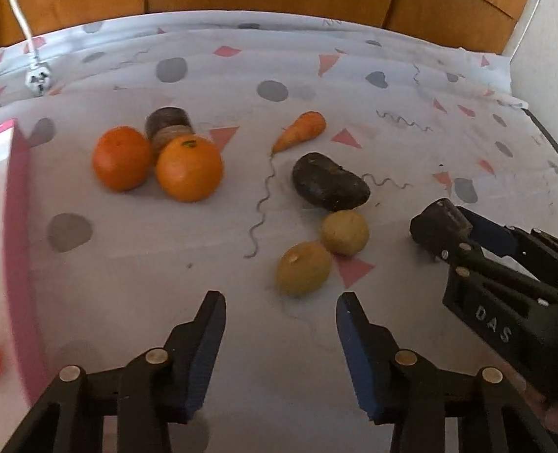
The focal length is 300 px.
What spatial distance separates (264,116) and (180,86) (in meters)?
0.09

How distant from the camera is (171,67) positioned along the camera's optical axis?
242mm

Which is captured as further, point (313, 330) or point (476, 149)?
point (476, 149)

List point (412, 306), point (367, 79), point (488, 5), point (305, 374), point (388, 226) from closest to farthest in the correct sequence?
point (305, 374)
point (412, 306)
point (388, 226)
point (367, 79)
point (488, 5)

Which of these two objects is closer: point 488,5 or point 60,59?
point 60,59

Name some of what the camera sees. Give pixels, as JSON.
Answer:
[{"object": "pink-rimmed tray", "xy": [18, 230]}]

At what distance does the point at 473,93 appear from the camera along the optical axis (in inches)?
14.24

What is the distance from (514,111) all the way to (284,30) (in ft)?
1.46

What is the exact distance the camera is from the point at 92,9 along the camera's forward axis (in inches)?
10.54

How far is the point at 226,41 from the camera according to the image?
31.4cm

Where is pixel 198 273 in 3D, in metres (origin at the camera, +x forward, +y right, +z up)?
(0.151, -0.042, -0.024)

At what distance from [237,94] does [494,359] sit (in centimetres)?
29.2

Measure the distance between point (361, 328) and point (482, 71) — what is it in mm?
605

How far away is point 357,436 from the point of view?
11.3 centimetres

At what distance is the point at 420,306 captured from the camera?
0.16 metres

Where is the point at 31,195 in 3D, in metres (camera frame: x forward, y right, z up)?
(0.152, -0.167, 0.020)

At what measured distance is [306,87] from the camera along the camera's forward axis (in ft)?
0.92

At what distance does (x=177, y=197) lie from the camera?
0.551ft
